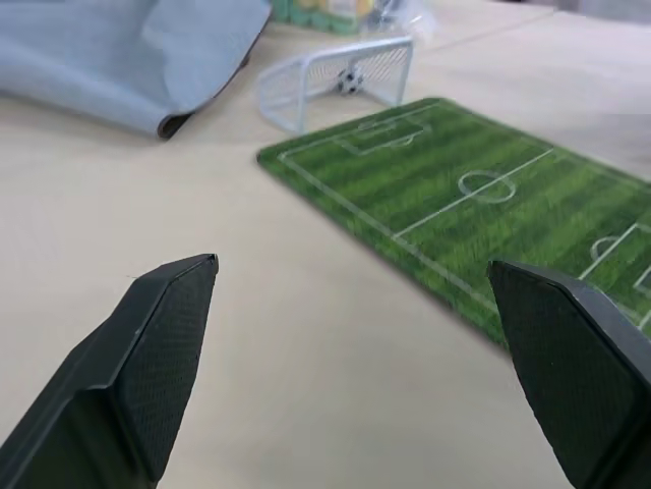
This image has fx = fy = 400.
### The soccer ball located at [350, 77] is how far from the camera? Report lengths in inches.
14.0 inches

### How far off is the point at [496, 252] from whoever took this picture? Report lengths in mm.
195 millimeters

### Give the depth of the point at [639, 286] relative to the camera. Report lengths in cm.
18.3 centimeters

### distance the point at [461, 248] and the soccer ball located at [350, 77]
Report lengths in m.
0.224 meters

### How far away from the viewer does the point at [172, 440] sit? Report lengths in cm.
7.2 centimeters

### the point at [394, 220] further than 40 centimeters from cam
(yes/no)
no

